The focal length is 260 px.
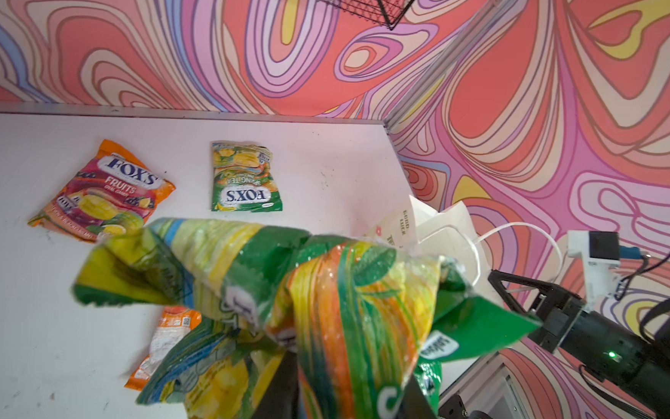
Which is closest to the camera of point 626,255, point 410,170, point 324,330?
point 324,330

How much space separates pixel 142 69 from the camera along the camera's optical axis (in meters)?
0.47

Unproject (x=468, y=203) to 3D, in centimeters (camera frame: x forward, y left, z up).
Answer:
(73.9, -38.7, 1.6)

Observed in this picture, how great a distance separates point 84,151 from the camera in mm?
448

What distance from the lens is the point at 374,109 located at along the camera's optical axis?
0.84m

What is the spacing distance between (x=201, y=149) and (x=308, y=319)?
1.875 ft

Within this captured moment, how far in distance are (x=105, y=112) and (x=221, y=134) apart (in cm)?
20.4

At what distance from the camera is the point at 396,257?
0.260ft

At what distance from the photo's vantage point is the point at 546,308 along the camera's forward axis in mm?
314

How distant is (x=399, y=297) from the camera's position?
2.77 inches

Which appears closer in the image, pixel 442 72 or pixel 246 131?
pixel 246 131

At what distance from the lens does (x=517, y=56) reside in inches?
23.30

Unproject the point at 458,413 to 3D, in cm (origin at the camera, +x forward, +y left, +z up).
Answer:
(57.8, -27.7, -42.5)

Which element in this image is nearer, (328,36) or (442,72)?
(328,36)

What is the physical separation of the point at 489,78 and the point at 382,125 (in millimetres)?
336

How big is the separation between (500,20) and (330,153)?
513 millimetres

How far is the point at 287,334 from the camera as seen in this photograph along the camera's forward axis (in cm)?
7.6

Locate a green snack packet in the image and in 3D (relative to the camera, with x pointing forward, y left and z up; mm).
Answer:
(358, 310), at (67, -6, -24)
